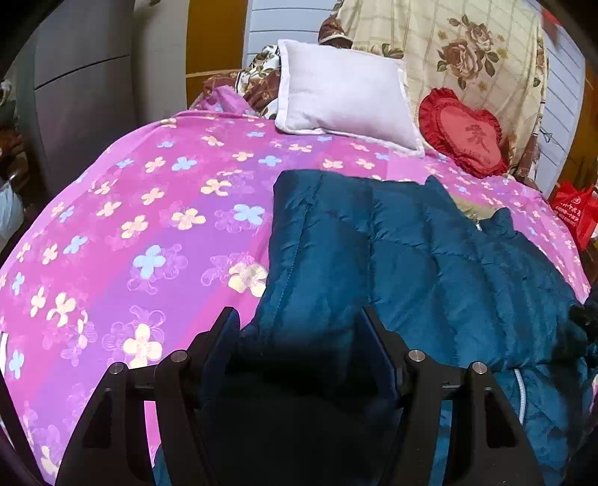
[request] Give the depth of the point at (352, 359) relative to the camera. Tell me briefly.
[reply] It's roughly 4.5 inches from the lens.
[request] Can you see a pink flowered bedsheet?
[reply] Yep.
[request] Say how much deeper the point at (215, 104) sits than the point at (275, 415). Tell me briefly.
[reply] by 17.6 inches
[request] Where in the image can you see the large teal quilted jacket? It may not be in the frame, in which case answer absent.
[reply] (430, 254)
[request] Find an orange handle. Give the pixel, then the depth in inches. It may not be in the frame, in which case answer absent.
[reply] absent
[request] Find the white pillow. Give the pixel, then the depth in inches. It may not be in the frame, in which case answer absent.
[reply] (343, 93), 18.7 inches
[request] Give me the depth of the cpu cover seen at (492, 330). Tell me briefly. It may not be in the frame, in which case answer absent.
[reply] absent
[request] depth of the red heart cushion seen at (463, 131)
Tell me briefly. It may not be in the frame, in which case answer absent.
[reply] Its depth is about 23.6 inches.
